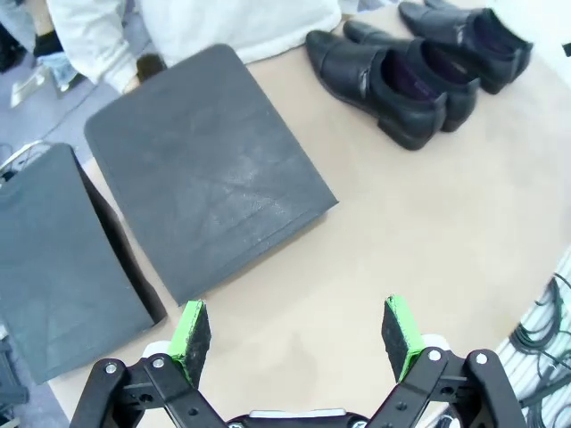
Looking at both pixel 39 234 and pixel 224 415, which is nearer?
pixel 39 234

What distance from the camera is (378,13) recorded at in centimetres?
54.4

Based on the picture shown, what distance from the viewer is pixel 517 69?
1.488 ft

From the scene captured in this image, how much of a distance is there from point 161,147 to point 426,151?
1.220 feet

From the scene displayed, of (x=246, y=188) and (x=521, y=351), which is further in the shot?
(x=521, y=351)

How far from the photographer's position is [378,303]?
1.258ft

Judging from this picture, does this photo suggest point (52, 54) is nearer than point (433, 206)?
No

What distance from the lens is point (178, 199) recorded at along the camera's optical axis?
0.338 metres

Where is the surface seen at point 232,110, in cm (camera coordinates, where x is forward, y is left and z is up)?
(35.4, 6.0, 12.3)

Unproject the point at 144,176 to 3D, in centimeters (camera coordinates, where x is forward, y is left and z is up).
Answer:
(33.5, 15.7, 4.5)

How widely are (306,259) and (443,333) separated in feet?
0.691

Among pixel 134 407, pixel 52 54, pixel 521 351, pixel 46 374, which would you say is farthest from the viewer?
pixel 52 54

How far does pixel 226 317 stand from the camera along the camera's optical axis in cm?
38.0

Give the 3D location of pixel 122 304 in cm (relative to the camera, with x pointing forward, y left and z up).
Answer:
(31.6, 17.9, -9.7)

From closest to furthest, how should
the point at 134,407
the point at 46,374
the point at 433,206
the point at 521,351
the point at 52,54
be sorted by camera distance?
the point at 134,407 < the point at 46,374 < the point at 433,206 < the point at 521,351 < the point at 52,54

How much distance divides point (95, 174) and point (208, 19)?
0.956ft

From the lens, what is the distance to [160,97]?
345 millimetres

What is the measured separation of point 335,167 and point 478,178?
0.231m

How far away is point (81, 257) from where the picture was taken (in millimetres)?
314

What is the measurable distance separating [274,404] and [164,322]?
172 millimetres

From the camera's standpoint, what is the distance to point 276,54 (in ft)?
1.662

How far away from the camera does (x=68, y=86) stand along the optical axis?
66.22 inches

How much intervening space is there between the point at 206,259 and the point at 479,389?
0.979 ft
